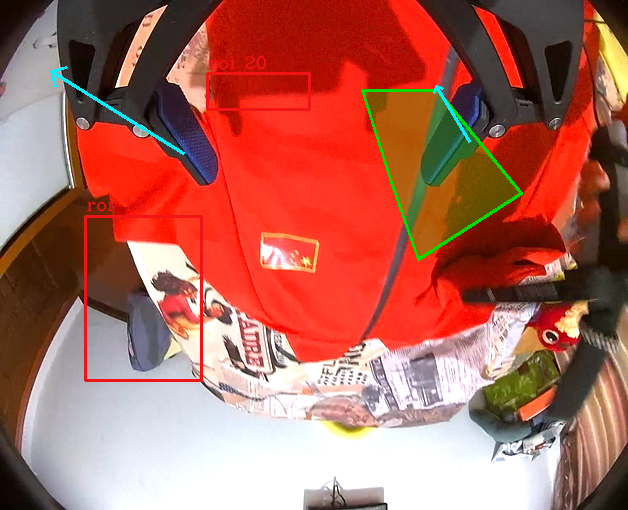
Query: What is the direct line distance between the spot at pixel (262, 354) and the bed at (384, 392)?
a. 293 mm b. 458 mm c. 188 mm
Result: a
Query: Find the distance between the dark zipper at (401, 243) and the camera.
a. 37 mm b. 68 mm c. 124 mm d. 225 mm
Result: d
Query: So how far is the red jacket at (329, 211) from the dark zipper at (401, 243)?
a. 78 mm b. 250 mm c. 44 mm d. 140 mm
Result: a
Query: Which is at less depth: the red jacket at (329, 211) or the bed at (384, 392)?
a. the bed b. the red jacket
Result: b
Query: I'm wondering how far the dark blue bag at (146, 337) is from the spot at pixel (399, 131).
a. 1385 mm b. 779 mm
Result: a
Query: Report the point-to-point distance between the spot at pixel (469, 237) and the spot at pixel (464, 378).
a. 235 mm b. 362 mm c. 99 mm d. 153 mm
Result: b
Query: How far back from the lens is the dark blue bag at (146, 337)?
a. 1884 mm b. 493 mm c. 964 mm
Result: c
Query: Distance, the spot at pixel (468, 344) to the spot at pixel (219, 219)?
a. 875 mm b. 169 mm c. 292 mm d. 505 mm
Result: d
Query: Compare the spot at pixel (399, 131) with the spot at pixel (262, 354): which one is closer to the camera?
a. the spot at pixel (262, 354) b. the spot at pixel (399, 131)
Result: b
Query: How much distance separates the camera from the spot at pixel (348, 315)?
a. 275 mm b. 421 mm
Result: a
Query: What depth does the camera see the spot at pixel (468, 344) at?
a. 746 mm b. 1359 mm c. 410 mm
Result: c
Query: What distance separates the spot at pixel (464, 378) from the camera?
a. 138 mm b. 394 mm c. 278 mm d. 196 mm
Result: b
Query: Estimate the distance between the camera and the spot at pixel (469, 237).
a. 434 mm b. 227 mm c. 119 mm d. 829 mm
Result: b
